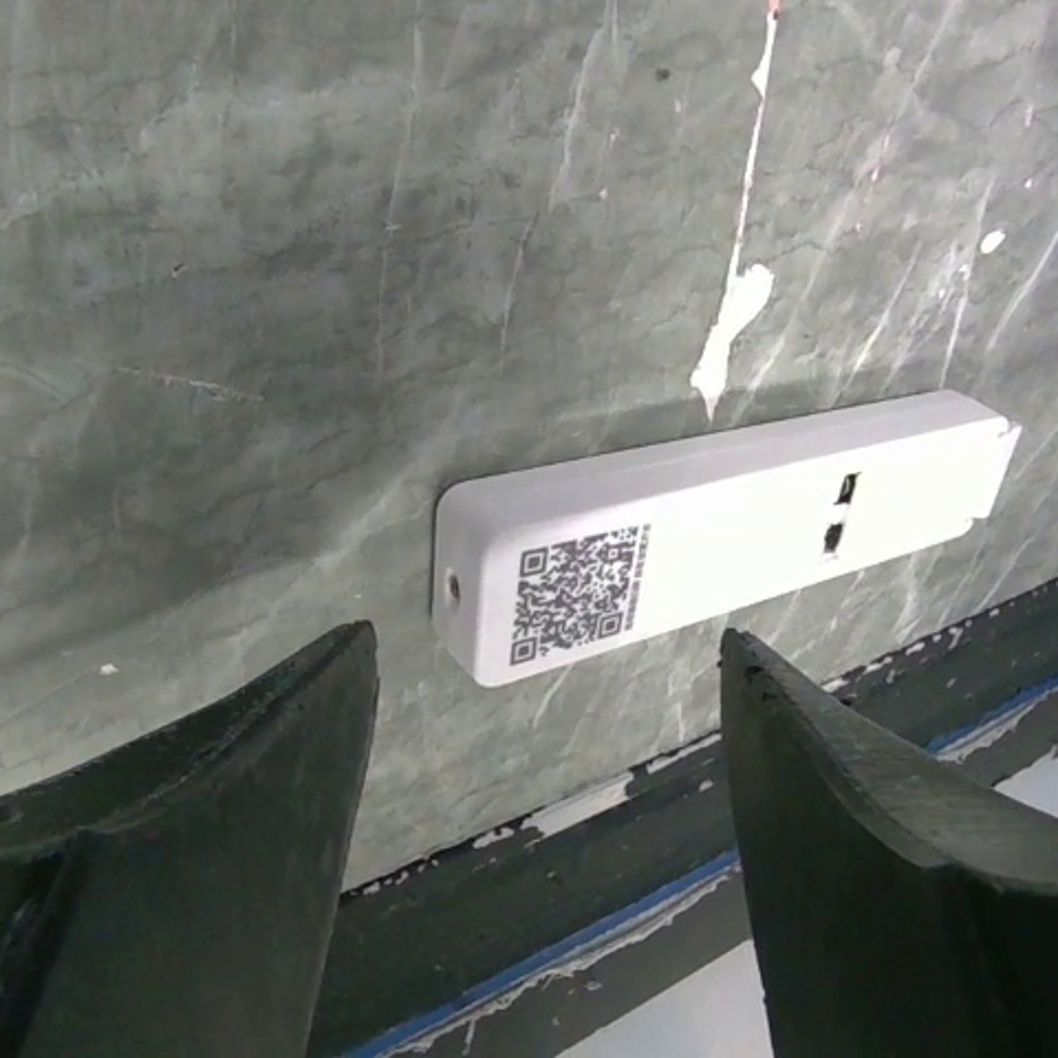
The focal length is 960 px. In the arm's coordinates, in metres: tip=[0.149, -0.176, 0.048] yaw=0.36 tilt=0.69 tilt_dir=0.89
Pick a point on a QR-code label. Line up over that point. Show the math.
QR-code label: at (576, 589)
Spot straight below the gripper: (471, 575)
Error right in the picture ≈ 0.020 m
Error up in the picture ≈ -0.009 m
Picture right, in the arm's axes = (cos(yaw), sin(yaw)) = (cos(0.36), sin(0.36)) = (0.936, 0.352)
Picture up, in the arm's axes = (-sin(yaw), cos(yaw)) = (-0.352, 0.936)
Move = error right × picture right + error up × picture up = 0.020 × (0.936, 0.352) + (-0.009) × (-0.352, 0.936) = (0.022, -0.001) m
New position = tip + move = (0.149, -0.176) + (0.022, -0.001) = (0.171, -0.177) m
Length of the move = √(0.022² + (-0.001)²) = 0.022 m
Lined up to begin with (within 0.02 m)? 0.022 ≥ 0.02, so no
